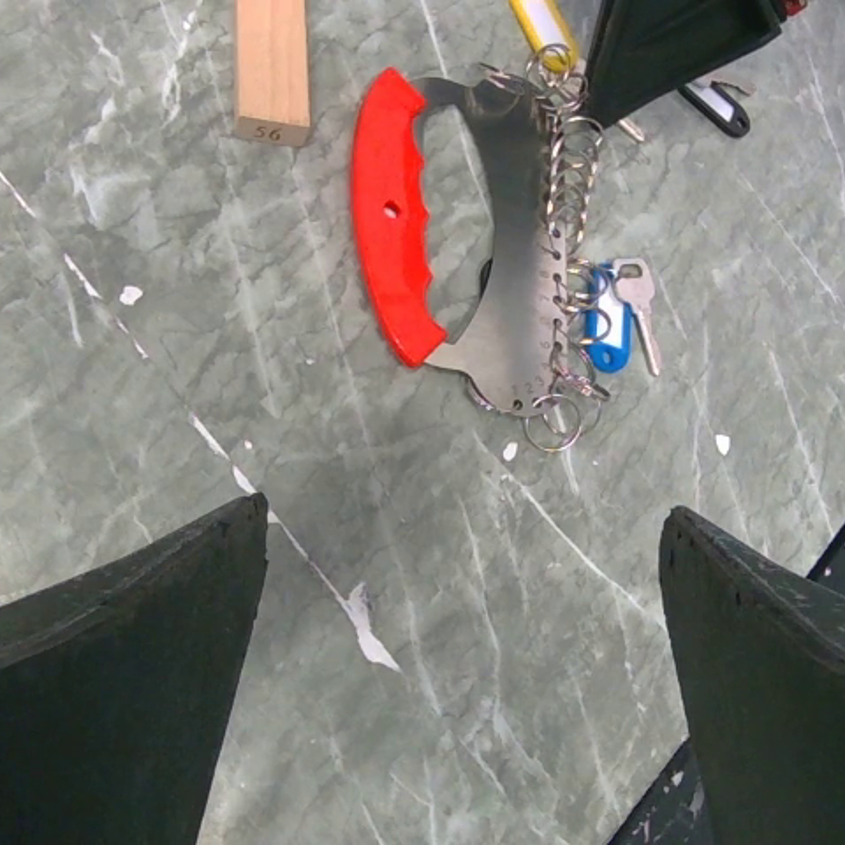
Input: How far is the tan block at x=273, y=71 in front of your fingers, counting only the gripper's forward direction?
Output: Along where the gripper points, the separation between its tips and the tan block at x=273, y=71 is 18.5 cm.
Input: How far laterally do the gripper fingers have to travel to be aligned with the tan block at x=273, y=71?
Output: The side offset from the fingertips to the tan block at x=273, y=71 works out to 7.3 cm left.
